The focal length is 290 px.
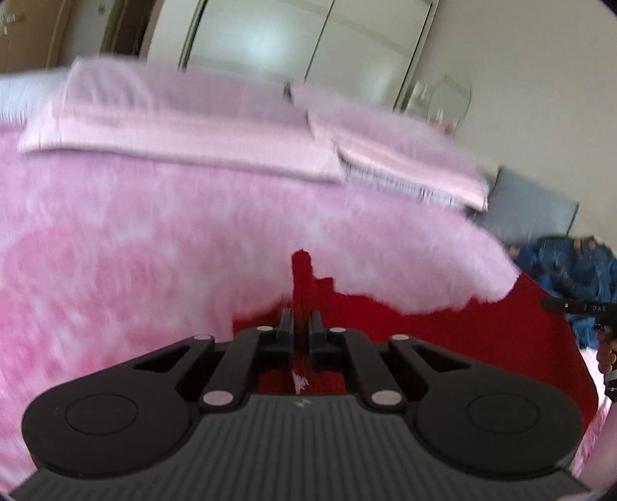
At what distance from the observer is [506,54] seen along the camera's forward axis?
48.18 inches

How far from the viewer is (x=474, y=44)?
1.46 metres

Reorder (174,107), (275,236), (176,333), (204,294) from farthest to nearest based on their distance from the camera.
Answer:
(174,107) → (275,236) → (204,294) → (176,333)

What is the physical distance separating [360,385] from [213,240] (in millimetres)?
326

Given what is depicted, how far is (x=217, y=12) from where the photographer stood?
1476mm

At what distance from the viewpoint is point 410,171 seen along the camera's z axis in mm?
800

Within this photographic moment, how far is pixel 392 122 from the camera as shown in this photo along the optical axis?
86.8 centimetres

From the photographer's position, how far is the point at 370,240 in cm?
51.6

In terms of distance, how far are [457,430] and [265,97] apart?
0.80 meters

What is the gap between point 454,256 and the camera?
595mm

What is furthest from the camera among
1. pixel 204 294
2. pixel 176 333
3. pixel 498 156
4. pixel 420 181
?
pixel 498 156

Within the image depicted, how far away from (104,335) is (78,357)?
0.03 metres

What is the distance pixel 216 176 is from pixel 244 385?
0.52 m

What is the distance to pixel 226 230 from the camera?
39.6 cm

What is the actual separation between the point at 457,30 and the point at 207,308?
105.58 inches

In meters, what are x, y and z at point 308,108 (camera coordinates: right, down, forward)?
(0.018, -0.392, 0.734)

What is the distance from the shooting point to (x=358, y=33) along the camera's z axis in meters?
1.81

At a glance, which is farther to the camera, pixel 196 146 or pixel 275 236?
pixel 196 146

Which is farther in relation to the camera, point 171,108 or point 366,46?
point 366,46

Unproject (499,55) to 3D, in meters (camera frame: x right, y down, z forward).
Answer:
(1.366, -1.338, 1.277)

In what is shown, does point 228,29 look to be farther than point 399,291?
Yes

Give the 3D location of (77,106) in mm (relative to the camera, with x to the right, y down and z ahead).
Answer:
(-442, -280, 380)

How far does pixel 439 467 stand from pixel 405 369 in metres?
0.04
